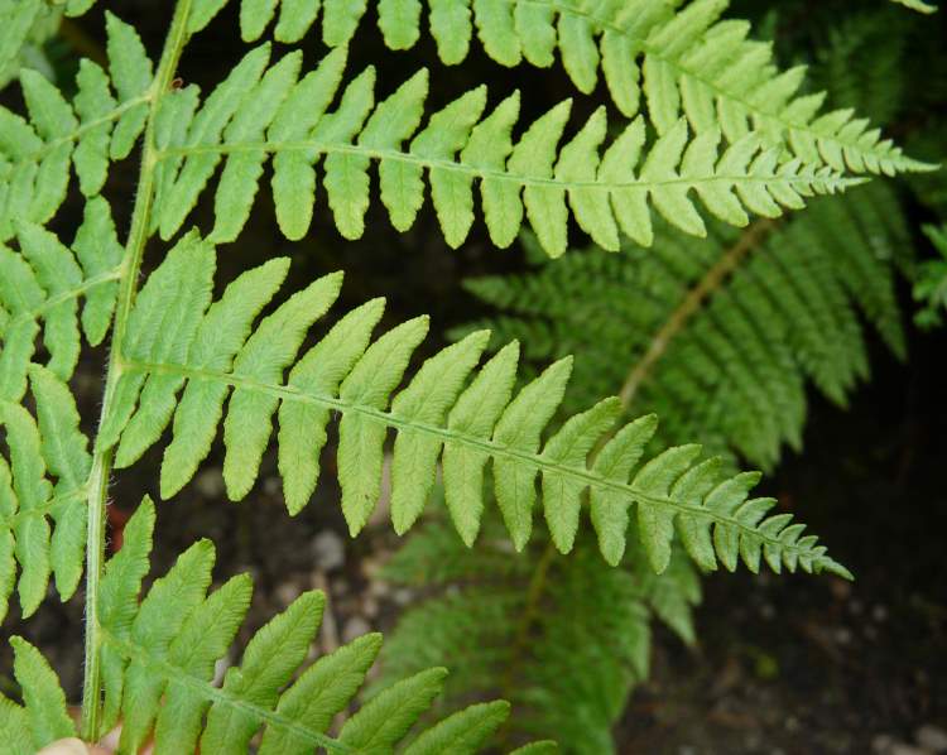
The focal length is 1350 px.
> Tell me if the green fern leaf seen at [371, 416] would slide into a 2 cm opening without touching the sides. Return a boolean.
false
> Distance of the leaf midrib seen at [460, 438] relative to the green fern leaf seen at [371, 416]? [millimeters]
13 mm
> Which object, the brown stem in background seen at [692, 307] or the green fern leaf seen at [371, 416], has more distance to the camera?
the brown stem in background
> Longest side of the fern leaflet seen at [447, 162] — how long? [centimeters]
10.7 cm
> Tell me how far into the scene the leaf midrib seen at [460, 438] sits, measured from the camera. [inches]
7.8 in
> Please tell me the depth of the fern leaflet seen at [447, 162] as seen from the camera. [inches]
8.2 in
